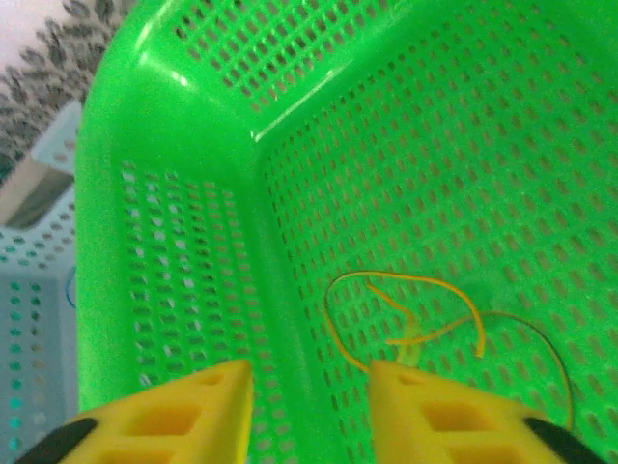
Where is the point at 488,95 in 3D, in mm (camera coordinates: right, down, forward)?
(83, -66, 176)

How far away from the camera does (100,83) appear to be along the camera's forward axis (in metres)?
0.20

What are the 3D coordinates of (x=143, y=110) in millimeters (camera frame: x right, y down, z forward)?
(-92, -69, 208)

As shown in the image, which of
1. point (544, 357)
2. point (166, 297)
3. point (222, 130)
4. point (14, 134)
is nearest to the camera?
point (544, 357)

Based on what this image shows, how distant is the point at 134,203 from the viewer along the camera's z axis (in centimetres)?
19.3

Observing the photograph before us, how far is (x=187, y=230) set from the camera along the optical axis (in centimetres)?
20.5

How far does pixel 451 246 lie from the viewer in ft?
0.56

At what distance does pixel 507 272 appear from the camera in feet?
0.51

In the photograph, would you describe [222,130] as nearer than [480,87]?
No

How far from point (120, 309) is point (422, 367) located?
134mm

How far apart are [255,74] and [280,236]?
9.6 centimetres

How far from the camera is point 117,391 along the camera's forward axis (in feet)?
0.48

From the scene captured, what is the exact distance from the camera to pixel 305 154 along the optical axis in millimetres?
230

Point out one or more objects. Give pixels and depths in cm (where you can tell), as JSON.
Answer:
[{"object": "green basket", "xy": [173, 146], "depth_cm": 21.7}, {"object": "yellow-orange cable", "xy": [389, 300]}]

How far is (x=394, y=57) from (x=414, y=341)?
0.15 metres

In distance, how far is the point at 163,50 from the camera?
7.81 inches

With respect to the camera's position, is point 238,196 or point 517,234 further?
point 238,196

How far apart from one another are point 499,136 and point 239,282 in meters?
0.15
